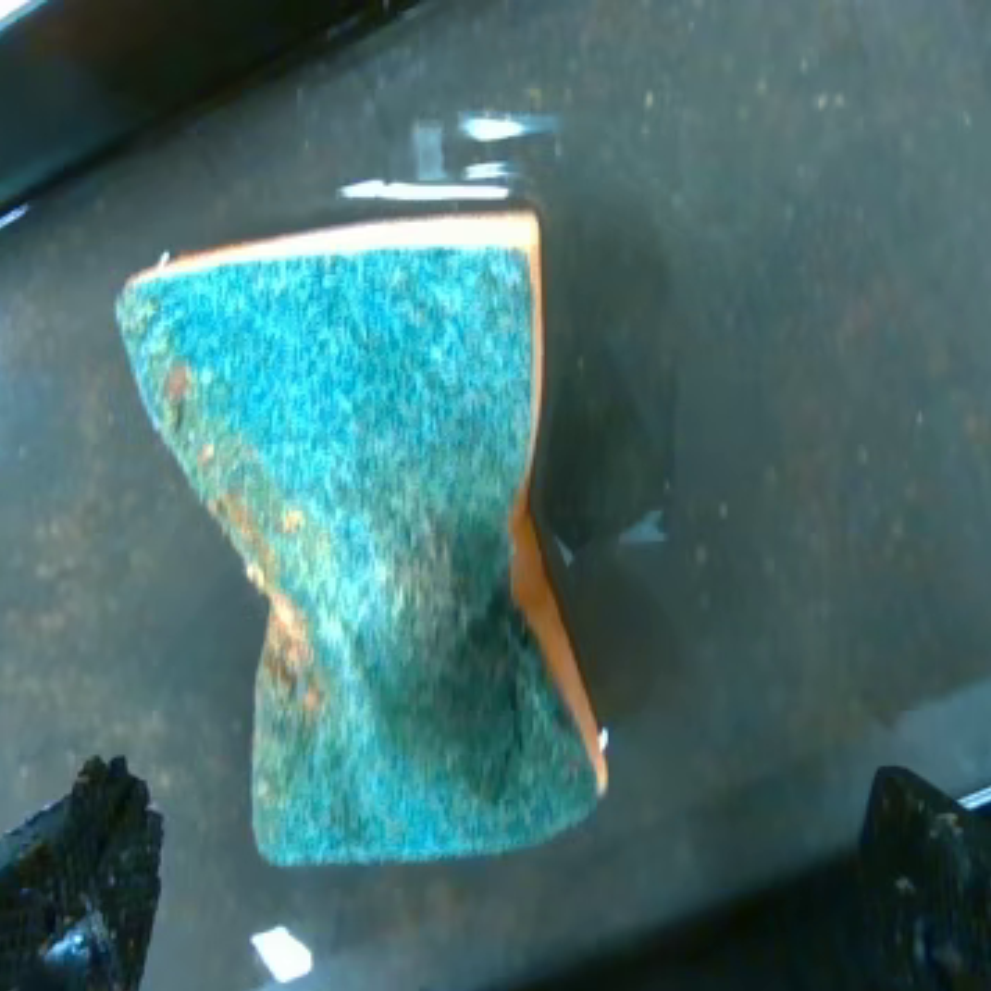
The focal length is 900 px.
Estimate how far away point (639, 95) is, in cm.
13.5
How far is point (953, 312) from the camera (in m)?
0.146
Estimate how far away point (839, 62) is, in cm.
13.4
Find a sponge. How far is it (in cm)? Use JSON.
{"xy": [331, 345], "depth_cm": 11.6}
